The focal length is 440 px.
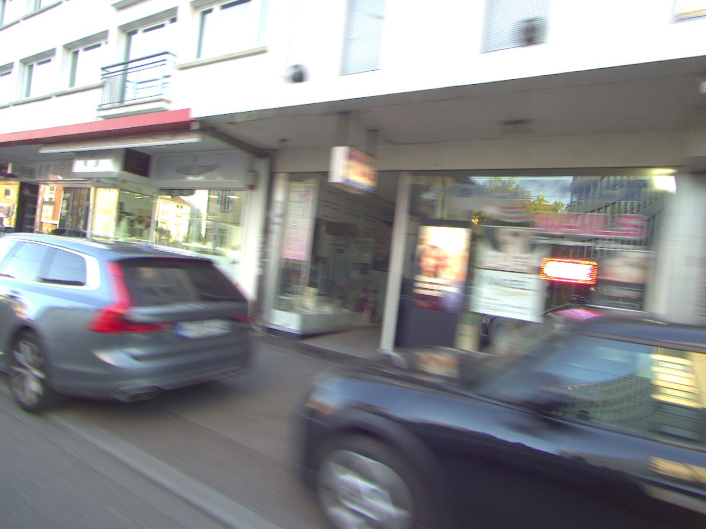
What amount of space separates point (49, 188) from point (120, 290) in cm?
1236

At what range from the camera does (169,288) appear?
12.6ft

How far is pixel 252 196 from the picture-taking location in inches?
341

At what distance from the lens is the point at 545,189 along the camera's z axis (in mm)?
5701

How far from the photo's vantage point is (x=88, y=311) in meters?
3.38

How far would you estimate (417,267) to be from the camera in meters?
6.67

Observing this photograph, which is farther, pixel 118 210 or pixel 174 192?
pixel 118 210

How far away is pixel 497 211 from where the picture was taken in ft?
19.7

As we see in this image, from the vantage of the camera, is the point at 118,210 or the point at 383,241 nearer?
the point at 383,241

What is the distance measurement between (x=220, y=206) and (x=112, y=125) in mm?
4272

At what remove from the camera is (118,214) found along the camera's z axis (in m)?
11.7

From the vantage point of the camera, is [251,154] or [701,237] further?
[251,154]

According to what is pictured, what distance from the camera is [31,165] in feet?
46.2

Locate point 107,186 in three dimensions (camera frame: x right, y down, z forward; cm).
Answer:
(-625, -191, 1130)

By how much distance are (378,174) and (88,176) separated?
6.98m

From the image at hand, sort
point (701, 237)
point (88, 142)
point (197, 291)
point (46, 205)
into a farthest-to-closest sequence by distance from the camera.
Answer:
point (46, 205) → point (88, 142) → point (701, 237) → point (197, 291)

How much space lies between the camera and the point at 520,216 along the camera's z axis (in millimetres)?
5854

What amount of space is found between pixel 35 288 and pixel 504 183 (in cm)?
551

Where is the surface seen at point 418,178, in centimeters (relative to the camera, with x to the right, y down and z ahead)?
(108, -136, 718)

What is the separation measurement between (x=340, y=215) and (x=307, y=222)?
1808mm

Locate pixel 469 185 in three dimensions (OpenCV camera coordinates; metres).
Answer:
(1.68, -1.09, 6.24)

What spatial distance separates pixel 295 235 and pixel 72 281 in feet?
14.8

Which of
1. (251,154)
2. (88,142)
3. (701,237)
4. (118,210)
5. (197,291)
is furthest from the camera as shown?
(118,210)
